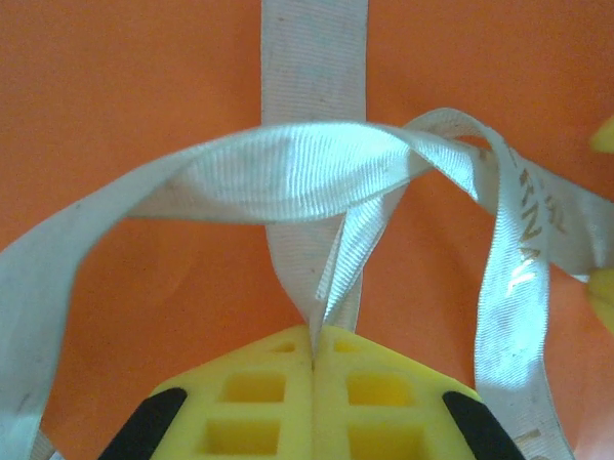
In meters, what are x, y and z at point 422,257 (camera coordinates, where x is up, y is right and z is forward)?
(-0.008, 0.032, 0.111)

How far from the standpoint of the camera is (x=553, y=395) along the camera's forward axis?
0.120 metres

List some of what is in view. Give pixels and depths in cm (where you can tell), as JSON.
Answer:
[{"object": "cream ribbon", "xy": [281, 174], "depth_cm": 8.3}, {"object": "orange paper", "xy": [118, 92]}]

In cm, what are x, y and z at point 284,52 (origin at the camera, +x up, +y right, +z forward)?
(4.3, -0.5, 9.7)

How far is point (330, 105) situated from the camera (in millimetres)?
100

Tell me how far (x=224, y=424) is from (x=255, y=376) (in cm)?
1.3

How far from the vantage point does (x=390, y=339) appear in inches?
4.35

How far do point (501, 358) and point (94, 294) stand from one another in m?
0.108

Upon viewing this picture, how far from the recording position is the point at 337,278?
94 millimetres

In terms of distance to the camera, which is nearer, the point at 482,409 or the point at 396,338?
the point at 482,409

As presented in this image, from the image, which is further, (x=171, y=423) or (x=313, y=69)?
(x=313, y=69)

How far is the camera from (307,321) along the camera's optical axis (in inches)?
3.64

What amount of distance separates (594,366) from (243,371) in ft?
0.382

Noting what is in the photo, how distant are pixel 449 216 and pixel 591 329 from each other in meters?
0.062

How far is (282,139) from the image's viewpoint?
0.264ft

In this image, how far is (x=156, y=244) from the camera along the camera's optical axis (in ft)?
0.321

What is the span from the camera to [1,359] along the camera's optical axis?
0.271ft

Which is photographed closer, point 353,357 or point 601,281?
point 353,357
